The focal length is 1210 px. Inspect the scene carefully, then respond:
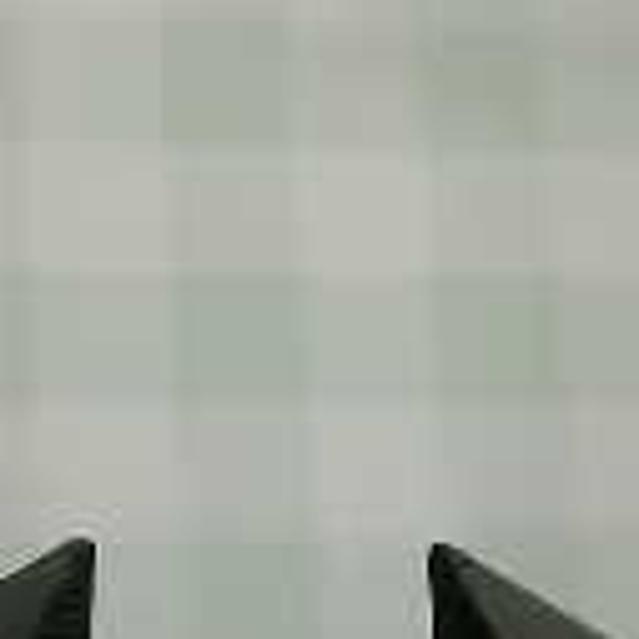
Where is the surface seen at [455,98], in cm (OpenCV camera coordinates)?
(4.2, -6.8, 38.0)

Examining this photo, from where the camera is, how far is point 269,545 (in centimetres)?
34.2

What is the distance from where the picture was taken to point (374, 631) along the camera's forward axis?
34.2cm

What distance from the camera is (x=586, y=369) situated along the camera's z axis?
36.8 cm

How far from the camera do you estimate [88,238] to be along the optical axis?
1.155 feet

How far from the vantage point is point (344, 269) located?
0.363m

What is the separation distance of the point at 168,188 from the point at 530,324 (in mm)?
116

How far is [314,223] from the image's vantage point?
36.4 cm

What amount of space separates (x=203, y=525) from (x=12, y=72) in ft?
0.474

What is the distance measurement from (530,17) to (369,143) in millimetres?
68

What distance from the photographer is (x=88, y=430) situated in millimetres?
341

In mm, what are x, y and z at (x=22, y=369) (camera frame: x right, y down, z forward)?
(-84, 14, 341)

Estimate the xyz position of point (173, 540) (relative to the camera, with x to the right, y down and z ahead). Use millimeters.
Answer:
(-41, 63, 338)

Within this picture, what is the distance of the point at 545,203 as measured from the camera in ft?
1.238

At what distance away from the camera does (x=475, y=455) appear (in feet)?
1.172

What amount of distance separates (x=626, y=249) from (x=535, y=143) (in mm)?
43

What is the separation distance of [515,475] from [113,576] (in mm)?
121

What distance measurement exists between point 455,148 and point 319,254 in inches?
2.16
